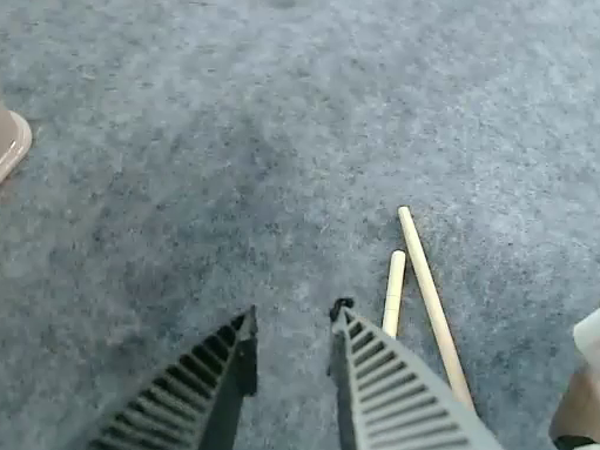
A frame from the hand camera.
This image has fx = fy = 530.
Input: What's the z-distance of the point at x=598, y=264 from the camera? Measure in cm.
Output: approx. 22 centimeters
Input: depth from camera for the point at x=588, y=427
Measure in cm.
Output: approx. 19 centimeters
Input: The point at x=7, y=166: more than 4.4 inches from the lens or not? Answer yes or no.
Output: yes
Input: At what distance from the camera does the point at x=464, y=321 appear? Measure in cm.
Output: approx. 21 centimeters
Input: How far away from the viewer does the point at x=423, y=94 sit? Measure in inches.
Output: approx. 11 inches
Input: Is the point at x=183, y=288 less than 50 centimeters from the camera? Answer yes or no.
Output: yes
